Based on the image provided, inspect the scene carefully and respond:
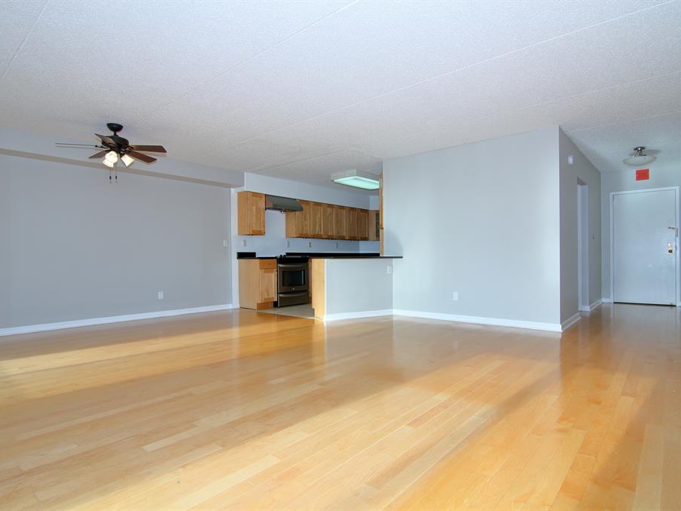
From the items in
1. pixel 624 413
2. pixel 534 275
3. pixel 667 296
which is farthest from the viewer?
pixel 667 296

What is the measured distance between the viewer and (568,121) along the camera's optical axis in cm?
446

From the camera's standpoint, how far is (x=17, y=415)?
7.91 ft

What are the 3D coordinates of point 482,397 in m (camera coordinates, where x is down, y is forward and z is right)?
(0.91, 2.56, 0.92)

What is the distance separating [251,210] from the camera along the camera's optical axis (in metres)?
7.32

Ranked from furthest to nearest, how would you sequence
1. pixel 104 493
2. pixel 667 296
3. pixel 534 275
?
pixel 667 296, pixel 534 275, pixel 104 493

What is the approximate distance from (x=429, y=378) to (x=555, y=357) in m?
1.39

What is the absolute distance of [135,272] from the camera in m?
6.04

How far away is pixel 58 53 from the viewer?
9.67 feet

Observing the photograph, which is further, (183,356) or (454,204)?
(454,204)

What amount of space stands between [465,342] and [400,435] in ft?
7.74

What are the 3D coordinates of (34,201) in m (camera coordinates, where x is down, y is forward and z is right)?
(-0.69, 5.13, -3.92)

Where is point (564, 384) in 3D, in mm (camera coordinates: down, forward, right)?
(911, 2804, 1581)

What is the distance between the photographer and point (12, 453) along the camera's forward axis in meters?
1.93

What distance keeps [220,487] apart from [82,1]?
2738 mm

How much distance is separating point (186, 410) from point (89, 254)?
4.17 meters

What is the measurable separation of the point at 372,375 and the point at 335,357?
617 millimetres

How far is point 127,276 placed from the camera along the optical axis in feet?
19.5

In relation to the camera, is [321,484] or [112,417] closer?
[321,484]

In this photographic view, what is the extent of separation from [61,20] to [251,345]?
305cm

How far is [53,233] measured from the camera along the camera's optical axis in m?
5.27

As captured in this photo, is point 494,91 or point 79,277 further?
point 79,277

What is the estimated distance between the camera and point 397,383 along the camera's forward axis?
2855mm
